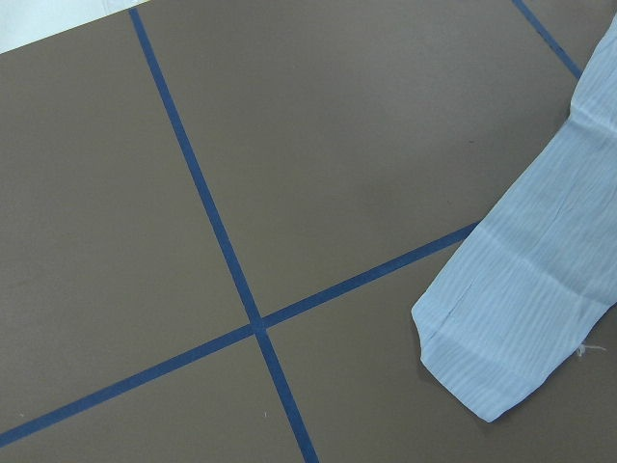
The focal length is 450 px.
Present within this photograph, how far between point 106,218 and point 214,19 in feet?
0.84

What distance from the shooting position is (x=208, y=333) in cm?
38.0

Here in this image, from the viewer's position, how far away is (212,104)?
18.25 inches

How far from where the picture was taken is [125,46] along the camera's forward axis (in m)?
0.49

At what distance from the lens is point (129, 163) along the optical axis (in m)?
0.44

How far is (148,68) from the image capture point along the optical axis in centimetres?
48.2

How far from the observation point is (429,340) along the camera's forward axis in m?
0.37

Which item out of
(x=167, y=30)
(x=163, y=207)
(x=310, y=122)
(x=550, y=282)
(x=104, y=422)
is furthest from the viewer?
(x=167, y=30)

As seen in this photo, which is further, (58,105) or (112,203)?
(58,105)

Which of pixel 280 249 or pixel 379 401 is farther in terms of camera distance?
pixel 280 249

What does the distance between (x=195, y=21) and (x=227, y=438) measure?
432mm

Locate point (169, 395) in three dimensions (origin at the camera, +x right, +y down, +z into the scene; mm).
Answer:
(-113, 131, 363)

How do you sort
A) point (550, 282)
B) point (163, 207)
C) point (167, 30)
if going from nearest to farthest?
point (550, 282) → point (163, 207) → point (167, 30)

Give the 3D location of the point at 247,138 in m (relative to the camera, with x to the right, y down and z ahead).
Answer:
(-0.062, -0.096, 0.448)

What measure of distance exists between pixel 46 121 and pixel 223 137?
0.19 m

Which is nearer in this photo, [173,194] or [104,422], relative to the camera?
[104,422]

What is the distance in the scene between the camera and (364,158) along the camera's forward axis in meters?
0.44

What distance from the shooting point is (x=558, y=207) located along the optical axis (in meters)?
0.41

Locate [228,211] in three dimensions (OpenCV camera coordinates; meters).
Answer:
(-0.075, -0.021, 0.420)

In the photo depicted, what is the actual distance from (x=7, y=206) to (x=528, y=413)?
49.7 centimetres

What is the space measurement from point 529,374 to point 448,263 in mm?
108

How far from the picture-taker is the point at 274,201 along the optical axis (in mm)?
422

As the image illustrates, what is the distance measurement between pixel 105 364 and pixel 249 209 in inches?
7.07
